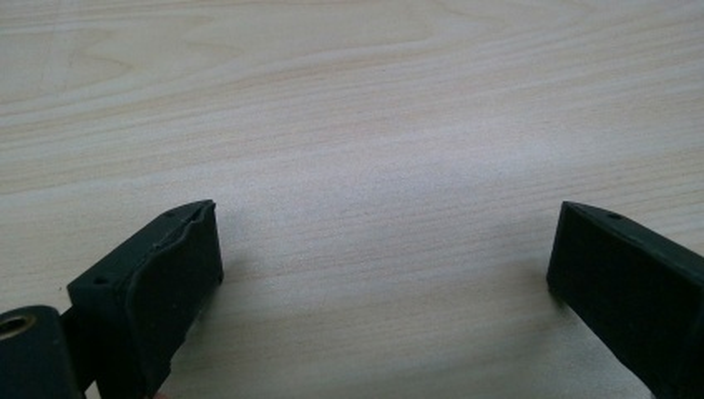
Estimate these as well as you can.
The z-distance from the camera to pixel [590, 315] is 7.7 centimeters.
From the lens, pixel [48, 218] is about 10.7 centimeters away.
Of pixel [4, 193] and pixel [595, 235], the lower depth value goes to pixel [595, 235].
Of pixel [600, 182] and pixel [415, 344], the one nearer the lens is pixel [415, 344].
Pixel [238, 22] lies at roughly 14.6 centimeters from the camera.
distance from pixel [238, 22] to pixel [600, 182] is roughly 14.4 centimeters
distance from pixel [595, 235] to pixel [4, 193] is roughly 16.2 centimeters
